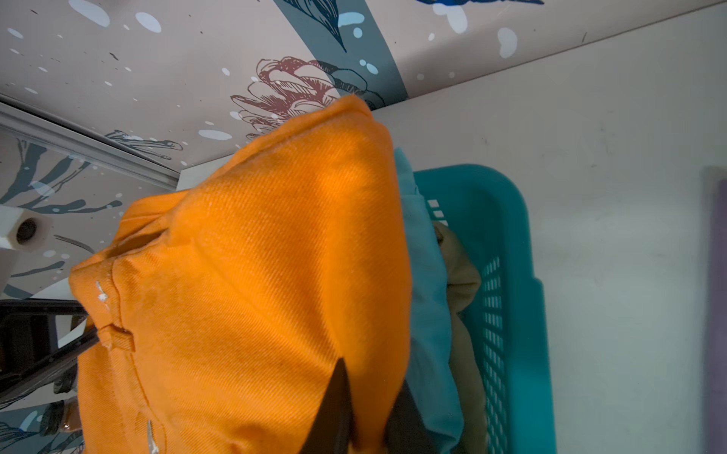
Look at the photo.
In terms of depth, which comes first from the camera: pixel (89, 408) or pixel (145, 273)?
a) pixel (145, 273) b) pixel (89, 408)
a
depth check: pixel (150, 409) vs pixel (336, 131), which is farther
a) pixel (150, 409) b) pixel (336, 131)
a
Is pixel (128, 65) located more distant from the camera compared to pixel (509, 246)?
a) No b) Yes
b
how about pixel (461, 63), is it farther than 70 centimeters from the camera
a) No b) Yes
a
